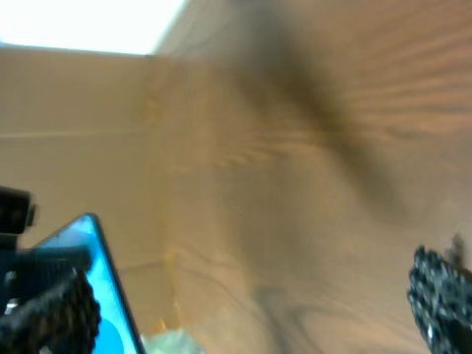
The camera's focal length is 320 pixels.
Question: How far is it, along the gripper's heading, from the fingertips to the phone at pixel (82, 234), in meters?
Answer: That'd be 0.137 meters.

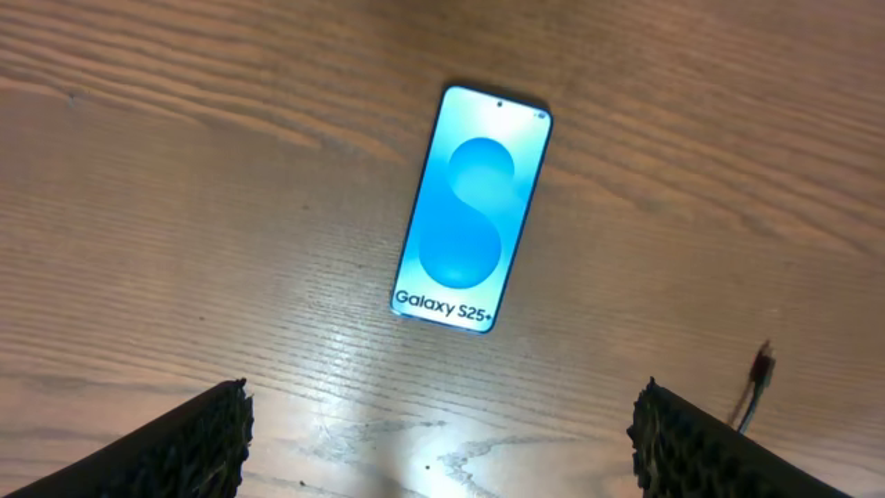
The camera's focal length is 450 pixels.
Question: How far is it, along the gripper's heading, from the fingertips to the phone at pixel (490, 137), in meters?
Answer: That'd be 0.224 meters.

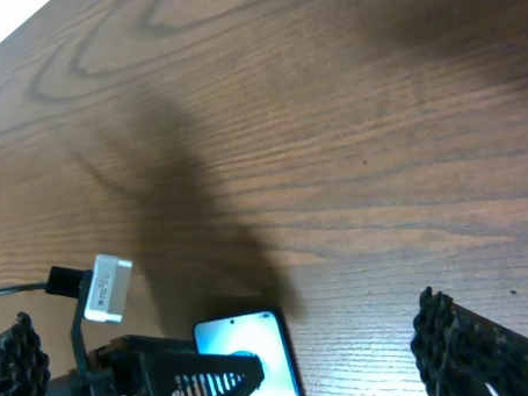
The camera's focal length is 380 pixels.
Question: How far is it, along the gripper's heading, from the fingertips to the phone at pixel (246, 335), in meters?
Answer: That'd be 0.155 meters.

